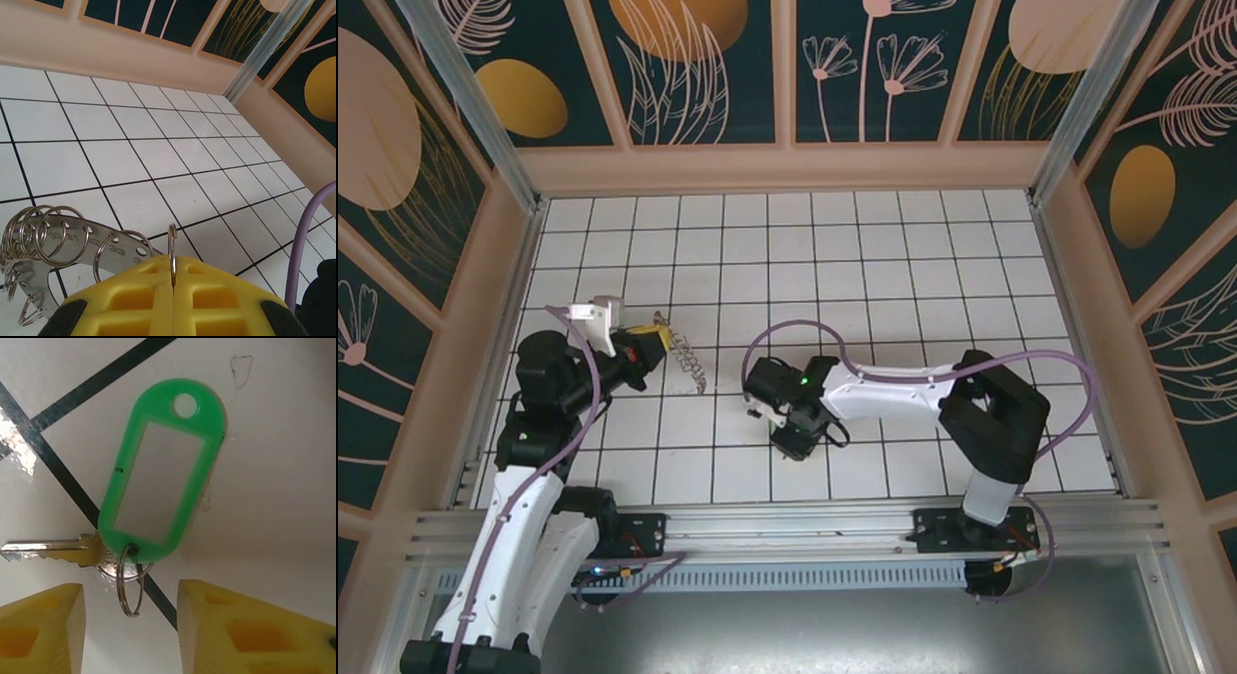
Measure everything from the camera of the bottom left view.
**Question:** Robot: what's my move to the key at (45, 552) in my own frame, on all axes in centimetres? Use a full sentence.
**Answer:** The end effector reaches the key at (45, 552) with its fingertips after moving 2.3 cm to the left, 0.3 cm up and 1.5 cm forward.

